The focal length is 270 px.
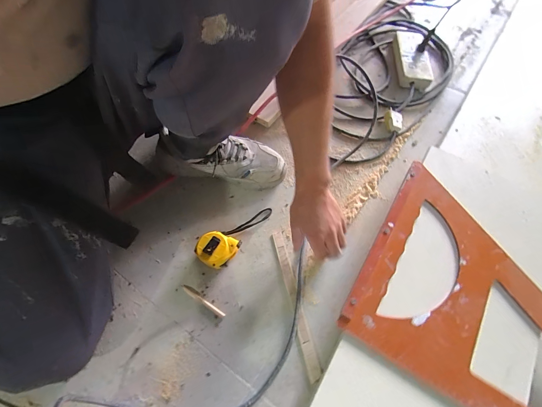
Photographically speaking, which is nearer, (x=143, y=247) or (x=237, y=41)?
(x=237, y=41)

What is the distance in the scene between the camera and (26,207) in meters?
0.34

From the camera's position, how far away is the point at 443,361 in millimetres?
386

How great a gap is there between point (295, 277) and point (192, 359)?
213 millimetres

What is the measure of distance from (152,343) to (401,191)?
20.27 inches

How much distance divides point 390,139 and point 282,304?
0.44m

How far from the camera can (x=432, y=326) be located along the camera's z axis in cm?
40.9

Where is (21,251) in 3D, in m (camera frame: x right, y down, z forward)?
(-0.313, 0.060, 0.337)

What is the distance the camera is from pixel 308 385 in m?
0.41

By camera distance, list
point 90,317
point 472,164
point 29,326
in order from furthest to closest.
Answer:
point 472,164 > point 90,317 > point 29,326

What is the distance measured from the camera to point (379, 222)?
1.707 feet

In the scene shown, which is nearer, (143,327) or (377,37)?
(143,327)

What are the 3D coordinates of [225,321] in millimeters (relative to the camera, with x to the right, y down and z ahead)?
(-76, 199, 454)

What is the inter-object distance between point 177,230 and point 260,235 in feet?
0.53

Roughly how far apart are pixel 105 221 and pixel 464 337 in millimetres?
542

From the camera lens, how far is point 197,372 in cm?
42.4

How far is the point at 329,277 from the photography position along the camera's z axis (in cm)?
48.3

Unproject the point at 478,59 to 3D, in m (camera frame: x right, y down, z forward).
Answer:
(0.562, -0.390, 0.732)

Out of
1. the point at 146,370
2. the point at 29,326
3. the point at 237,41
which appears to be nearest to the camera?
the point at 237,41

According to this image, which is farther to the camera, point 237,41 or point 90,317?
point 90,317

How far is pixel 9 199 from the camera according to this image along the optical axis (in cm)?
33.8

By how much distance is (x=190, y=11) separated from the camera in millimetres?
157

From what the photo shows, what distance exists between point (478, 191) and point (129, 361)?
0.70 metres
